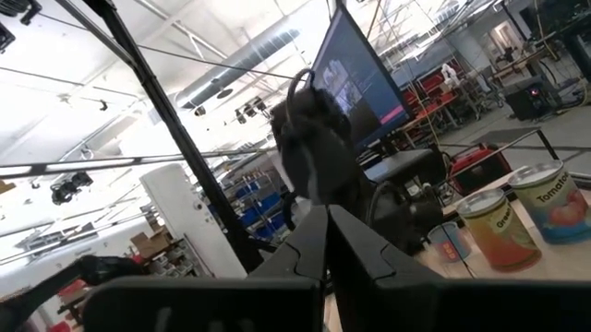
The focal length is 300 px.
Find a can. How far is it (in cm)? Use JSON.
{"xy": [503, 240], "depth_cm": 41.1}
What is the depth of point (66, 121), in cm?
350.0
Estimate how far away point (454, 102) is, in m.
4.816
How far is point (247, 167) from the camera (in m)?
5.309
